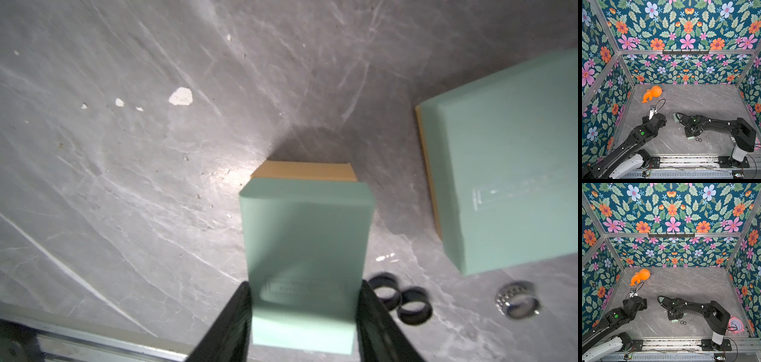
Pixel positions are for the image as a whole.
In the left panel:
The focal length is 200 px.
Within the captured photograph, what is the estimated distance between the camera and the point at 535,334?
14.3 centimetres

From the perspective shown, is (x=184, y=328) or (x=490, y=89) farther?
(x=184, y=328)

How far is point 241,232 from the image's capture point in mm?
134

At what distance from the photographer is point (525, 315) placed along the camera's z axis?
131 mm

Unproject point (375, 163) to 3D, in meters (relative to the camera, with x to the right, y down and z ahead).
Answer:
(0.043, -0.007, 0.112)

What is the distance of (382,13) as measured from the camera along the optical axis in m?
0.09

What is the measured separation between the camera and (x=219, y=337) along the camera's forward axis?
6.4 cm

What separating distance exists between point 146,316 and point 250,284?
0.15 m

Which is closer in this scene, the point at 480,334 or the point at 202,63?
the point at 202,63

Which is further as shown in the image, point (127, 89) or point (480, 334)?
point (480, 334)

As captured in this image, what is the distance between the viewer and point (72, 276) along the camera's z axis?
0.16 meters

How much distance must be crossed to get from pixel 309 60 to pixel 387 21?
37mm

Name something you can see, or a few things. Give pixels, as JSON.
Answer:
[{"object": "silvery ring", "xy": [517, 299]}, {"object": "mint-green box", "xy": [305, 238]}]

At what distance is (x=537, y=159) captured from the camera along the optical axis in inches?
3.01

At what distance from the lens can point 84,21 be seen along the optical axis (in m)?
0.10

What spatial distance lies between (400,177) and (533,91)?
0.186ft

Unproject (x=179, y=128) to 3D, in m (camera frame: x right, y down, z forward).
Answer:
(-0.066, -0.025, 0.114)

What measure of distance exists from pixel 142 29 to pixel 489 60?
0.16 m
